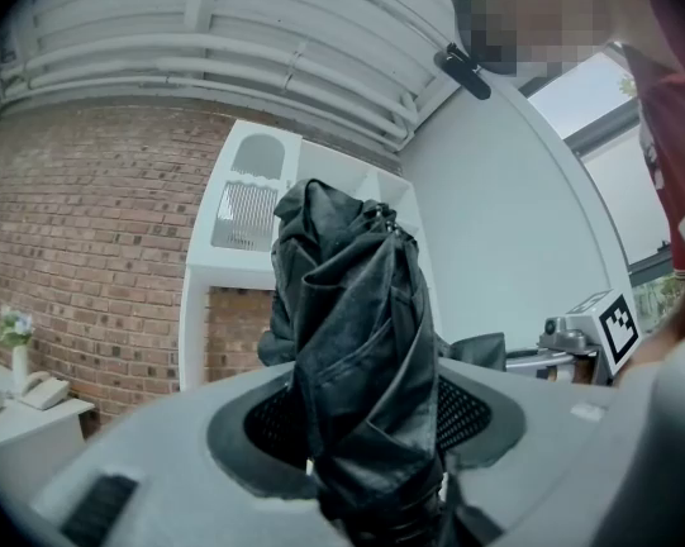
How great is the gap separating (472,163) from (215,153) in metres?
1.637

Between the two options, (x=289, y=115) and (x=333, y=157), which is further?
(x=289, y=115)

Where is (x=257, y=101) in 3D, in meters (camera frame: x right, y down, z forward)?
(-0.631, -1.210, 1.032)

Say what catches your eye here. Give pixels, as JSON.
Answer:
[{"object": "folded black umbrella", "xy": [356, 328]}]

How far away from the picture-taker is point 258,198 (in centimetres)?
62.1

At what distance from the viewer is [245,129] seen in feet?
2.109

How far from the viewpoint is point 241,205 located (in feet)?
1.930

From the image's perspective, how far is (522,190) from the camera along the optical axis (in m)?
0.777

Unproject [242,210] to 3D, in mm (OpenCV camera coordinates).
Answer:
(-335, -206, 588)

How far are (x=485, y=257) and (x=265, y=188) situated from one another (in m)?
1.225

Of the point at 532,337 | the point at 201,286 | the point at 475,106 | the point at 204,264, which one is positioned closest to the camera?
the point at 204,264

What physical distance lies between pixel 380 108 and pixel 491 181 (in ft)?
3.288

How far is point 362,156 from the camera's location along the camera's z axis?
56.57 inches

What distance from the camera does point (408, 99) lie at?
1217 millimetres

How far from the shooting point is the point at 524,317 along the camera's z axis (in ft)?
2.510

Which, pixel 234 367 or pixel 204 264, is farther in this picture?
pixel 234 367

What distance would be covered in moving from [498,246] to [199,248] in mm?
1405

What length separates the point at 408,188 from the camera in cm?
109.8
